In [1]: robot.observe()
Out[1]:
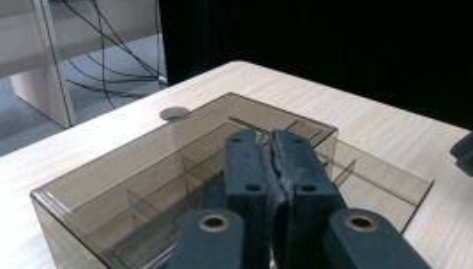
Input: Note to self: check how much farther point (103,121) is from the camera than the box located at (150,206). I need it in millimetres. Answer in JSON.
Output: {"estimate_mm": 201}
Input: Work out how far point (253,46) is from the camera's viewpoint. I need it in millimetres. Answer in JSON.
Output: {"estimate_mm": 1412}
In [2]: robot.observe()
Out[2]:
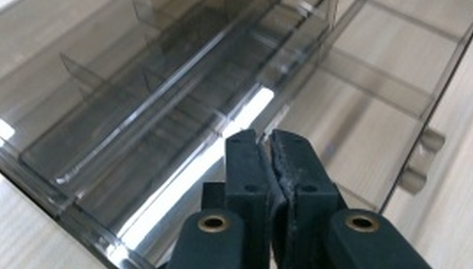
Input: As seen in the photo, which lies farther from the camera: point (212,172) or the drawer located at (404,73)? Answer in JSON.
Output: {"estimate": "drawer located at (404,73)"}
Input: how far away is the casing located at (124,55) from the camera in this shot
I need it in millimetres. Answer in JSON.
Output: {"estimate_mm": 299}
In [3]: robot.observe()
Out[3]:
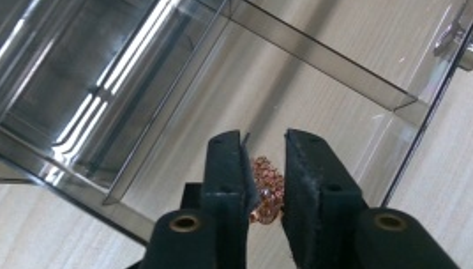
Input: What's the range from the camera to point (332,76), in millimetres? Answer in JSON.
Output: {"estimate_mm": 199}
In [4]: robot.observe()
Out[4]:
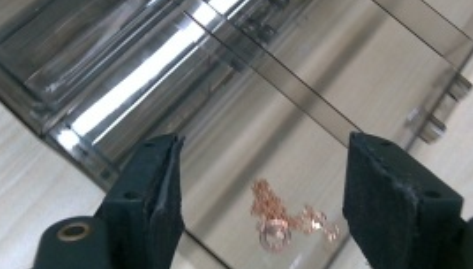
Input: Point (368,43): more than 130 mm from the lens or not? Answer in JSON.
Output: {"estimate": true}
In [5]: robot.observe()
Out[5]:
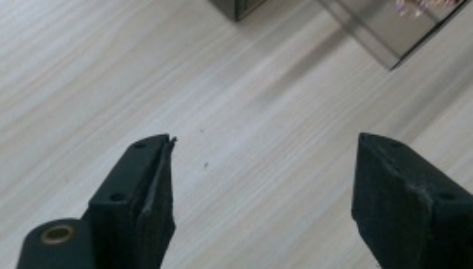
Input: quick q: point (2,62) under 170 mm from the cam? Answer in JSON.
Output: {"estimate": false}
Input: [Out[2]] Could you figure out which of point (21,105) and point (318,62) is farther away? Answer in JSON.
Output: {"estimate": "point (318,62)"}
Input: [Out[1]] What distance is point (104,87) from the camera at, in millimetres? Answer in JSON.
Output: {"estimate_mm": 2086}
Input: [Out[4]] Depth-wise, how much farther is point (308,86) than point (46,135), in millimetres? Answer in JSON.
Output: {"estimate_mm": 133}
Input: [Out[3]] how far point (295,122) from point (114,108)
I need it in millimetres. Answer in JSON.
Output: {"estimate_mm": 94}
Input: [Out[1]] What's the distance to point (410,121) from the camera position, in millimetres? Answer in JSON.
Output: {"estimate_mm": 604}
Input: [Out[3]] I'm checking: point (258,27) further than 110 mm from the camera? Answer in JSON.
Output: {"estimate": true}
